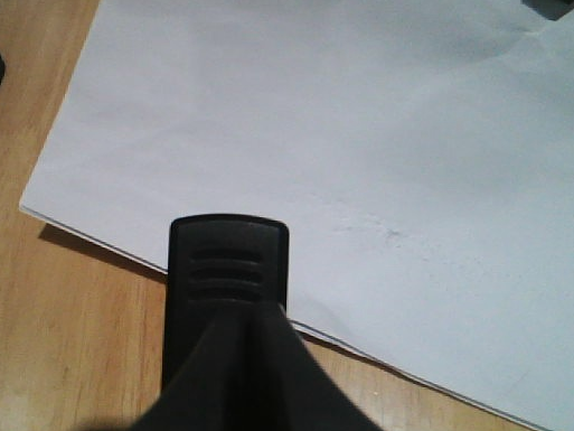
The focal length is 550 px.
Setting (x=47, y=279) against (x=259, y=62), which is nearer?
(x=47, y=279)

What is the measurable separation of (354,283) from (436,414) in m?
0.05

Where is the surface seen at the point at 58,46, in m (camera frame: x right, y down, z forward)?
(-0.119, -0.088, 0.277)

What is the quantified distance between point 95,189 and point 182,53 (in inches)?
3.32

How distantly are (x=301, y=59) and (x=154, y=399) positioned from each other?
16.9 centimetres

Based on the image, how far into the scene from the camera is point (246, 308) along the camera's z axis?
122mm

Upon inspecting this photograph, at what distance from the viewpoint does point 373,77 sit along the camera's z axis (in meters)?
0.27

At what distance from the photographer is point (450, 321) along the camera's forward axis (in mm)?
215

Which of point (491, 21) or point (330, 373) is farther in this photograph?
point (491, 21)

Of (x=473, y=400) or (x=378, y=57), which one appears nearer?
(x=473, y=400)

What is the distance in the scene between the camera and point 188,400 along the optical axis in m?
0.08

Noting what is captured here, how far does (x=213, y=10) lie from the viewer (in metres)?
0.28

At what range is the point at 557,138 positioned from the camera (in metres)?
0.25

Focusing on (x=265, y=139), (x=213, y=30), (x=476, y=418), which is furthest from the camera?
(x=213, y=30)

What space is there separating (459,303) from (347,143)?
8.3 cm

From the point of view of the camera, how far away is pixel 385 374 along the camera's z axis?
0.680 ft

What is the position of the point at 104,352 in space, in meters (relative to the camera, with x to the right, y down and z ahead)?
(-0.071, 0.053, 0.211)

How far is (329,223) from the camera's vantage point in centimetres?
23.3

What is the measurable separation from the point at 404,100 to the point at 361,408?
139 mm

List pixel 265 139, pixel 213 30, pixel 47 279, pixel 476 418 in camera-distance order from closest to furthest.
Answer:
1. pixel 476 418
2. pixel 47 279
3. pixel 265 139
4. pixel 213 30

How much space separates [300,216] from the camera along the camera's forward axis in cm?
23.4

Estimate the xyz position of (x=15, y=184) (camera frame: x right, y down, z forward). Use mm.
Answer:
(-122, -14, 239)

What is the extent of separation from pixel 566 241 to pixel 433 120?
0.07m
